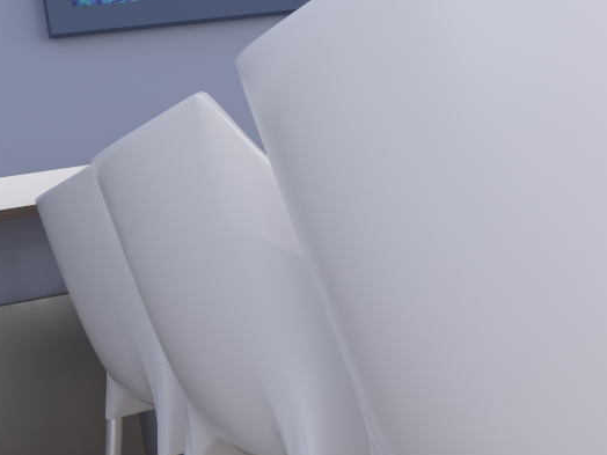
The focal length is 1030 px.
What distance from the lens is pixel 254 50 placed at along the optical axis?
594 millimetres

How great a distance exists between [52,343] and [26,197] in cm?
50

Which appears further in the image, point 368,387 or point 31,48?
point 31,48

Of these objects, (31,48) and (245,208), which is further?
(31,48)

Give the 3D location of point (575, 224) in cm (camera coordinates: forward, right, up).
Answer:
(44, 11, 0)

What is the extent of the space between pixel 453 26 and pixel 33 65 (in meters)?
2.14

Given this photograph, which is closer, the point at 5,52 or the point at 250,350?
the point at 250,350

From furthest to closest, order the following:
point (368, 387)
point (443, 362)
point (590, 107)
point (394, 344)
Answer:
point (368, 387) > point (394, 344) > point (443, 362) > point (590, 107)

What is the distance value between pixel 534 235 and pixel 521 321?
4 centimetres

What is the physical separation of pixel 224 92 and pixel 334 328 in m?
1.98

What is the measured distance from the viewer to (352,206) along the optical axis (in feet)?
1.78

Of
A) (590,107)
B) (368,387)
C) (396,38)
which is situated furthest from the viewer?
(368,387)

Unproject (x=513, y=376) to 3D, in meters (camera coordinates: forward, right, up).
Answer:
(0.49, 0.10, -0.07)

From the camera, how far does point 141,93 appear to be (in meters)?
2.52

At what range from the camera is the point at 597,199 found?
43 centimetres

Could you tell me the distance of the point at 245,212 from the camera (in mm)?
931

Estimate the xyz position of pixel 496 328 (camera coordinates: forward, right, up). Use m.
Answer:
(0.48, 0.09, -0.05)

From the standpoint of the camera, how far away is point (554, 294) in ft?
1.49

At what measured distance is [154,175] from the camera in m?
0.99

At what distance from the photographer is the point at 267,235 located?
933 millimetres

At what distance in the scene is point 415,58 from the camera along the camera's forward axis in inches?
18.3

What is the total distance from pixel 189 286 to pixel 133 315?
506mm

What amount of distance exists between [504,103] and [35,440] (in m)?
2.07
